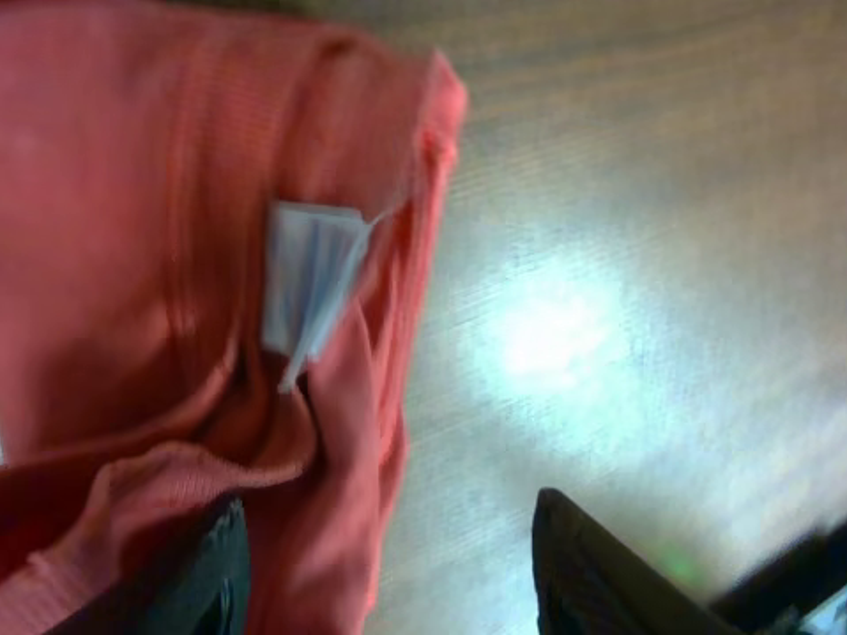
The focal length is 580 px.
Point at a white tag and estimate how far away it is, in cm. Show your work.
Pixel: (315, 234)
Endpoints: (300, 372), (323, 208)
Span in the image = √((323 - 300)² + (372 - 208)²) = 166 px
True span ≈ 4.6 cm
Depth = focal length · true span / span in the image = 580 · 4.6 / 166 = 16.1 cm
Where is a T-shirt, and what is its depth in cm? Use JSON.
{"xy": [71, 142], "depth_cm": 15.4}
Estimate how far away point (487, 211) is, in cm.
21.9
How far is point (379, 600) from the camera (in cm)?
24.1
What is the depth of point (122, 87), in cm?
15.3
